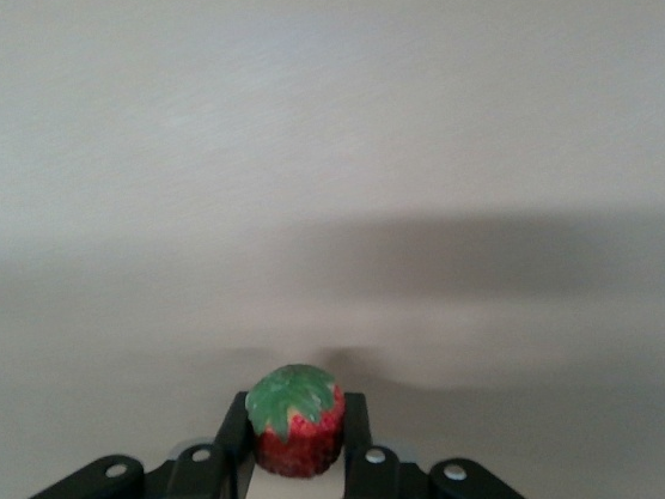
The estimated width of the small red strawberry is 0.026m.
From the viewpoint of this photo, the small red strawberry is 0.124m away.
